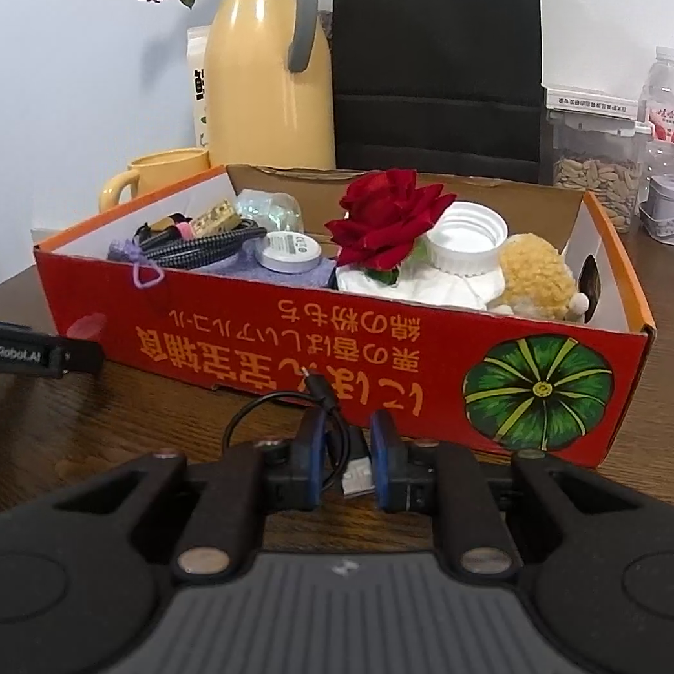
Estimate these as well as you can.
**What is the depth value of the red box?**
about 18.0 cm

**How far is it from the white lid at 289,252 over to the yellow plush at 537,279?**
about 14.4 cm

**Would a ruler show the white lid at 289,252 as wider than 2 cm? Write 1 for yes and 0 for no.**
1

